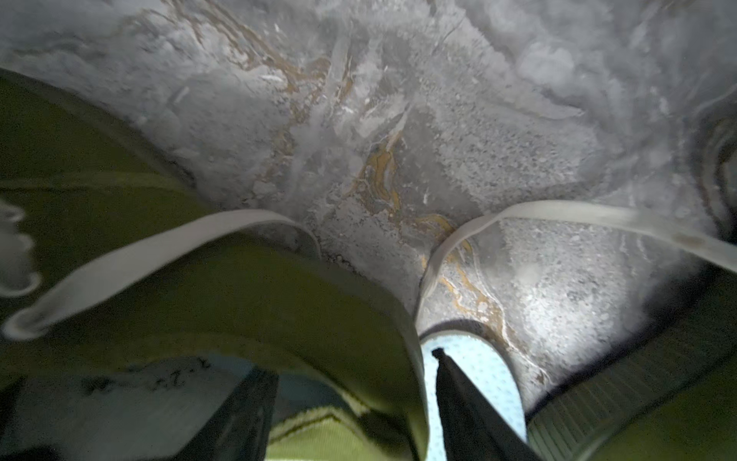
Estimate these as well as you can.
Between pixel (449,312) and pixel (506,21), the lens is nearest to pixel (506,21).
Pixel (613,62) has a depth from the camera of 112 millimeters.
distance from pixel (84,100) to pixel (252,380) is roughly 149 millimeters
